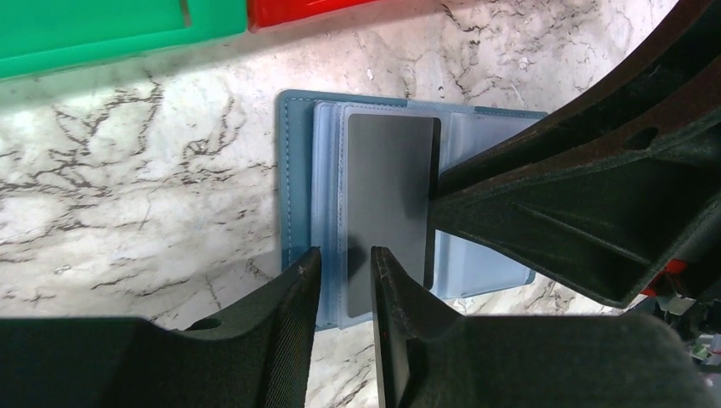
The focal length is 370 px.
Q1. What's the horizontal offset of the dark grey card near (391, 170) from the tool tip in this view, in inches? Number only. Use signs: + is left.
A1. -0.8

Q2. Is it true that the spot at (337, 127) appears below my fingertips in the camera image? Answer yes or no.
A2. no

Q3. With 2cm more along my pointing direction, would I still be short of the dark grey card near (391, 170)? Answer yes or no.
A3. yes

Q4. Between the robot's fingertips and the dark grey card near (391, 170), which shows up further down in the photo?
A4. the robot's fingertips

